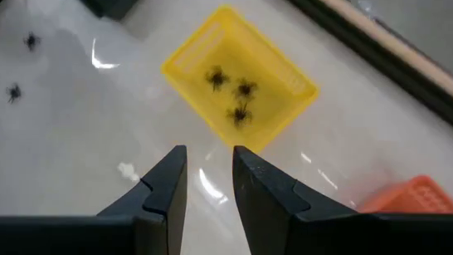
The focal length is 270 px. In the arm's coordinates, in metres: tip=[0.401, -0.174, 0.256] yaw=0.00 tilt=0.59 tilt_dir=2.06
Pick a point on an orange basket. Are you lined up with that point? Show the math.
Orange basket: at (417, 196)
Where the gripper would land: (257, 159)
Offset right in the picture: about 0.165 m
Offset up in the picture: about -0.038 m
Picture right, in the arm's axes = (cos(yaw), sin(yaw)) = (cos(0.00), sin(0.00)) = (1.000, 0.000)
Picture up, in the arm's axes = (-sin(yaw), cos(yaw)) = (0.000, 1.000)
Move = offset right * picture right + offset up * picture up = 0.165 * (1.000, 0.000) + (-0.038) * (0.000, 1.000) = (0.165, -0.038) m
Target = tip + move = (0.401, -0.174) + (0.165, -0.038) = (0.566, -0.212) m
Length of the move = sqrt(0.165^2 + (-0.038)^2) = 0.169 m
Lined up (within 0.02 m)? 0.169 >= 0.02, so no
